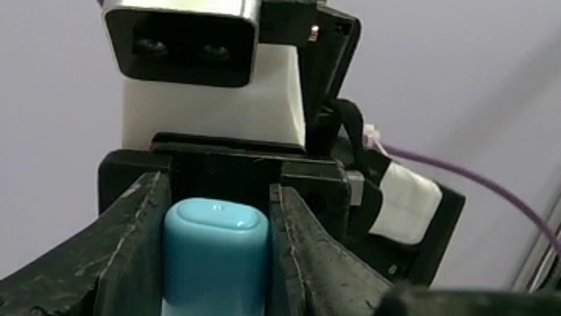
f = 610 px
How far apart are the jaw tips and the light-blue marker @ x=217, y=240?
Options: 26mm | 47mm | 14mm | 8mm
26mm
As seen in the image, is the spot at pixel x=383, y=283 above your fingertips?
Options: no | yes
no
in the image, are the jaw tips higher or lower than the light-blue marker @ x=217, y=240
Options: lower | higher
higher
